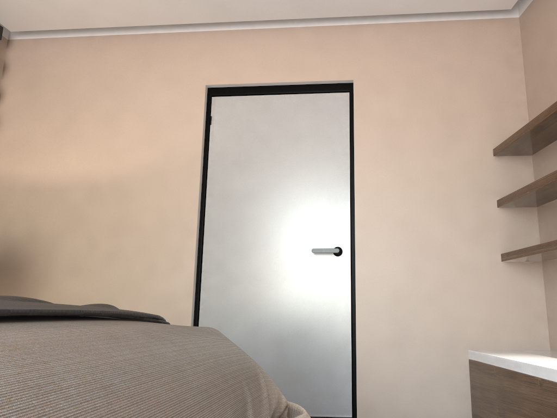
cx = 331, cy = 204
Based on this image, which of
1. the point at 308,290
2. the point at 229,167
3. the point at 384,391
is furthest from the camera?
the point at 229,167

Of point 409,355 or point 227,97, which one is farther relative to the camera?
point 227,97

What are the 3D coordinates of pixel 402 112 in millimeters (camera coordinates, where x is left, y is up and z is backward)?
(-463, 588, -3085)

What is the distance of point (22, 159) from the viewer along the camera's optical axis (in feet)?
10.6

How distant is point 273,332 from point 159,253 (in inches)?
34.4

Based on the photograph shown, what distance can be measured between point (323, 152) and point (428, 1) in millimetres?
1152

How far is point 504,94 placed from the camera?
306 cm

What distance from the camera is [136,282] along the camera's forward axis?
298 cm

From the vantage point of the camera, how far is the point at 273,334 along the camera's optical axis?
9.52 ft

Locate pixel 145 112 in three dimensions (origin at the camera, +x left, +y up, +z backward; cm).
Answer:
(125, 62, -323)

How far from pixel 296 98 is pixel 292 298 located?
1323mm

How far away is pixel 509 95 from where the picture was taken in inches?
120

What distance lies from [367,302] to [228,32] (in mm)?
2056

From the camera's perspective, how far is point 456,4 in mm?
3033

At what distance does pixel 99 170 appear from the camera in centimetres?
316

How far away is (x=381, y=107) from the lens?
122 inches

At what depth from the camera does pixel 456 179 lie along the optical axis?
9.72 ft

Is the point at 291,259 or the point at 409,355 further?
the point at 291,259

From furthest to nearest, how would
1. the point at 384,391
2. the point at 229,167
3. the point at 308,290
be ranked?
the point at 229,167, the point at 308,290, the point at 384,391

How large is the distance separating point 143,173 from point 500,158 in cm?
229

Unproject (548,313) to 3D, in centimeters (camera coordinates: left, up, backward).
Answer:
(-124, -62, -274)

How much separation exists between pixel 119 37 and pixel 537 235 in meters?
3.08

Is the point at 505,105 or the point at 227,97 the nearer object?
the point at 505,105
